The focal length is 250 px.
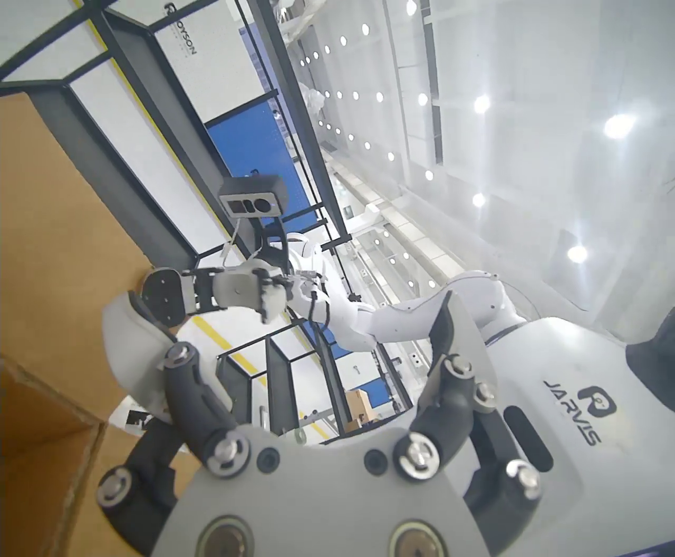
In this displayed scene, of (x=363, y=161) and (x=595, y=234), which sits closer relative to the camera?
(x=595, y=234)

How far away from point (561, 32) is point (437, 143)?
7.861 ft

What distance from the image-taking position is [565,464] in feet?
0.73

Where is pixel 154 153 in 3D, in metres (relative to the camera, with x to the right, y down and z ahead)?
(-1.548, -1.192, 2.249)

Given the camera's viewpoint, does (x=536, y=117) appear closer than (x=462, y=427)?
No

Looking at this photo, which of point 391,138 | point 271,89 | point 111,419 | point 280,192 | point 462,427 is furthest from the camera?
point 391,138

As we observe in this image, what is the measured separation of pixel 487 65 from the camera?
3.85m

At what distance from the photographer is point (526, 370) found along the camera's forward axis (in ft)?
0.95

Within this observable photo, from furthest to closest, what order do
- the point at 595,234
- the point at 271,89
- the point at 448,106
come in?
1. the point at 448,106
2. the point at 595,234
3. the point at 271,89

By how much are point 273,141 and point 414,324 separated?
2.76m

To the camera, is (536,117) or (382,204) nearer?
(536,117)

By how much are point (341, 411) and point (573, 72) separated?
5.40m

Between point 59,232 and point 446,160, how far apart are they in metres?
6.29

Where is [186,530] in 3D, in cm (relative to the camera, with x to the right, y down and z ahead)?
(-2.6, 4.8, 4.5)

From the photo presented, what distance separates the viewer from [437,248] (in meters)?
5.44

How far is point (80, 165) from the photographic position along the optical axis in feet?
2.43

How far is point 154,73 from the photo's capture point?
66.2cm

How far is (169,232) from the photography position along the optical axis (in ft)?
3.58

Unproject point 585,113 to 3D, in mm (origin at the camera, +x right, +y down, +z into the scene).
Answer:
(3651, -2357, 3121)

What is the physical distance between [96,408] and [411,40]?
6177mm

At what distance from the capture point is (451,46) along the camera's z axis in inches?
155.69

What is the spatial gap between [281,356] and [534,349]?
5.617ft

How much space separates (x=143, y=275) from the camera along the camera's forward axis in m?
0.22
